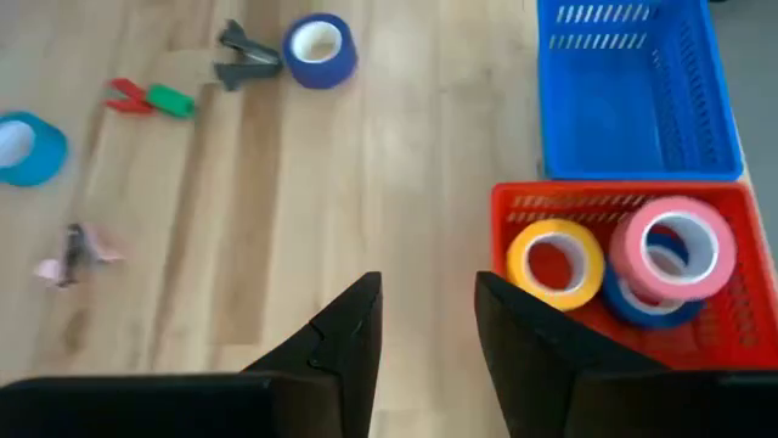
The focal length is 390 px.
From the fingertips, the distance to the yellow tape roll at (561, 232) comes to 185 millimetres.
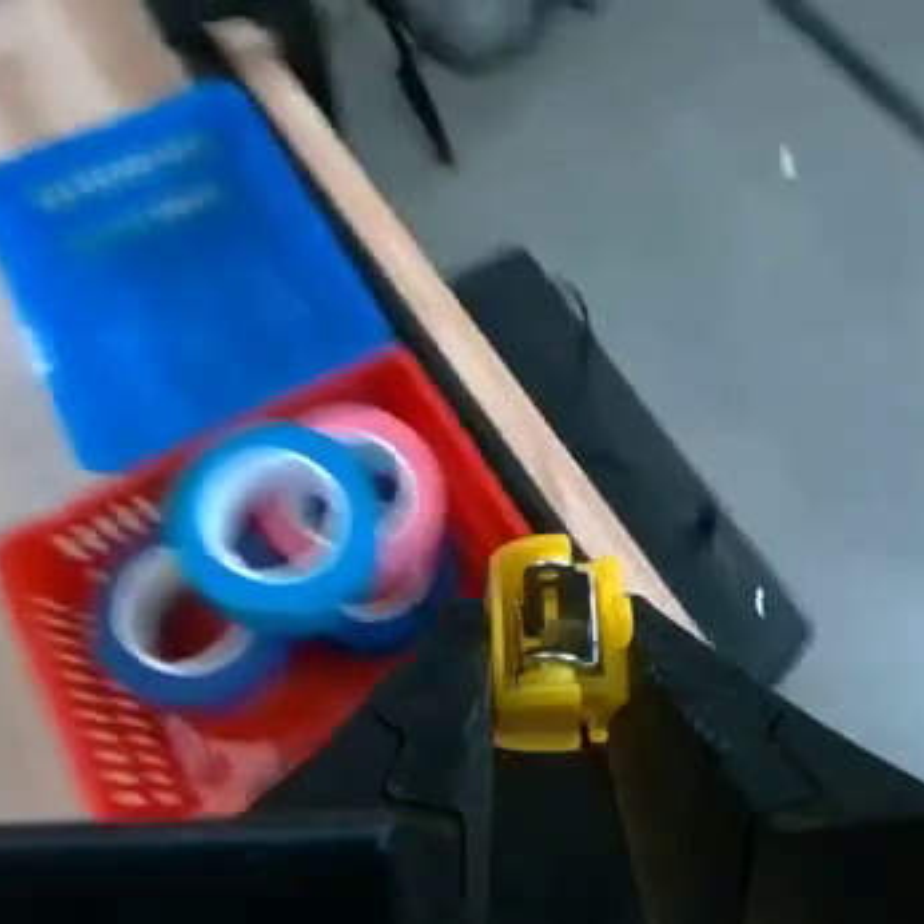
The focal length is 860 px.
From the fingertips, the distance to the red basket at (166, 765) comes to 227 millimetres.
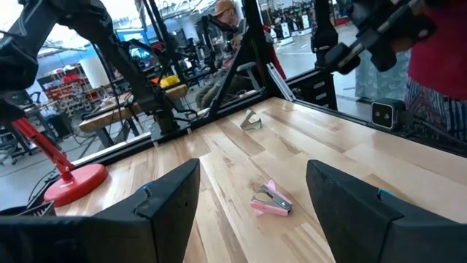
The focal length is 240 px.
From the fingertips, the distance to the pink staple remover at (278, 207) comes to 233 millimetres.
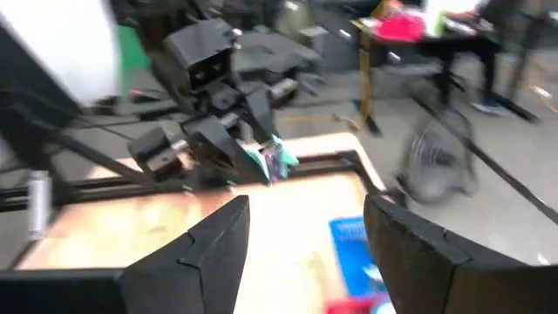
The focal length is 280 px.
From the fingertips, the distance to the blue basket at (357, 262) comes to 443 millimetres.
